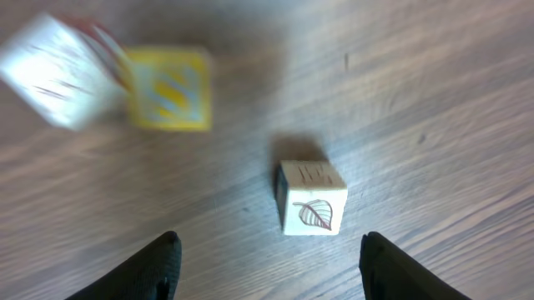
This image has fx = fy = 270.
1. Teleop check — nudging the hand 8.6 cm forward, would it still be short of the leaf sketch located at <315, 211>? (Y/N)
N
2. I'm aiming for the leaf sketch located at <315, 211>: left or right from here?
right
